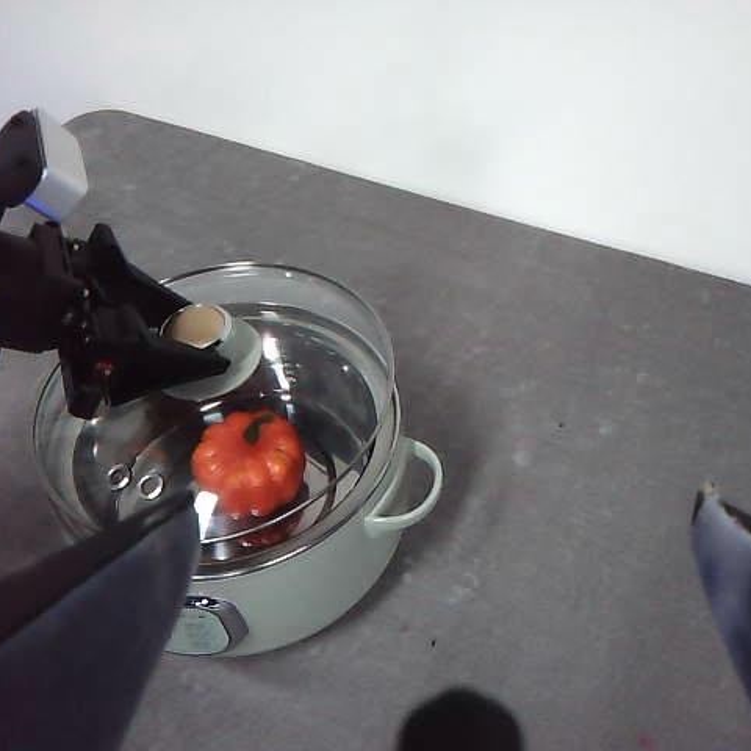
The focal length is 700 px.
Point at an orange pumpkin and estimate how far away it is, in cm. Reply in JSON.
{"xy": [247, 463], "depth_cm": 49.8}
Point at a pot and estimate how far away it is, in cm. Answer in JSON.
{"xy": [310, 585], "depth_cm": 45.3}
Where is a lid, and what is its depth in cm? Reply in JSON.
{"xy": [294, 376], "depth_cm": 57.4}
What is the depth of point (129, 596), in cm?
10.2
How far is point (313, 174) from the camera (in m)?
0.935
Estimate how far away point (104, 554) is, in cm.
9.8
